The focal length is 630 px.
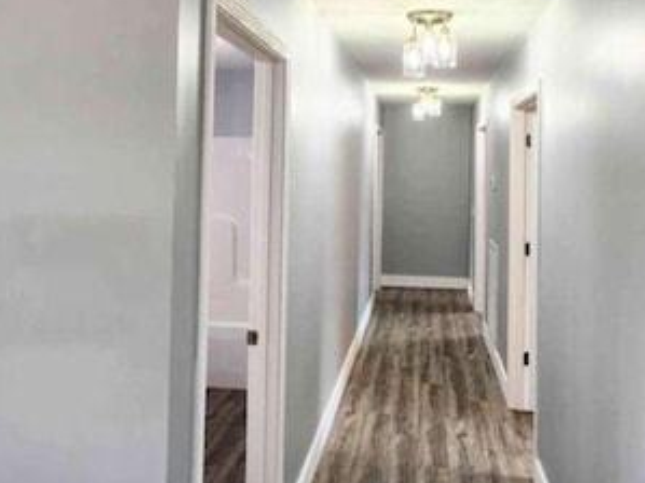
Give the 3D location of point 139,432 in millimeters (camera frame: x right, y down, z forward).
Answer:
(-392, 402, 1478)

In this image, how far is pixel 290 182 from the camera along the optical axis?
249cm

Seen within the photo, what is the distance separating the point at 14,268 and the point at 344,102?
9.60 feet

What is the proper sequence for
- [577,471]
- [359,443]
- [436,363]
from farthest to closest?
[436,363] > [359,443] > [577,471]

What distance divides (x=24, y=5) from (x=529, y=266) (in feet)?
10.8

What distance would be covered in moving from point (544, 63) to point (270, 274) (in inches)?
65.4

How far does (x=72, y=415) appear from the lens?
1497 mm

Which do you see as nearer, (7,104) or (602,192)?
(7,104)

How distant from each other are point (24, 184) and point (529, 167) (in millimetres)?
3233

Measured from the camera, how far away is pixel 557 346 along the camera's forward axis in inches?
103

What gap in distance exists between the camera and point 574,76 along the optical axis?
2.31m

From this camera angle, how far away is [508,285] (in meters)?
4.25

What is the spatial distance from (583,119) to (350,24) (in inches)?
59.9

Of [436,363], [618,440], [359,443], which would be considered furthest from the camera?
[436,363]

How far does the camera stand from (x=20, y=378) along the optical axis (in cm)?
150

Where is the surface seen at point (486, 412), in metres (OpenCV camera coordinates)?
(1.03, 1.03, 4.01)

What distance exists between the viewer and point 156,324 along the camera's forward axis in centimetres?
145

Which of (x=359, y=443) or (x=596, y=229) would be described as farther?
(x=359, y=443)

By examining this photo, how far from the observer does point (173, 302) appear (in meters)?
1.46

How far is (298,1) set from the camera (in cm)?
256

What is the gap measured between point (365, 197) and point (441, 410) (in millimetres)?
2279

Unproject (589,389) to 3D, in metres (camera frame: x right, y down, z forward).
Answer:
(0.91, 0.49, 2.16)

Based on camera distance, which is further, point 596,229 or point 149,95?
point 596,229
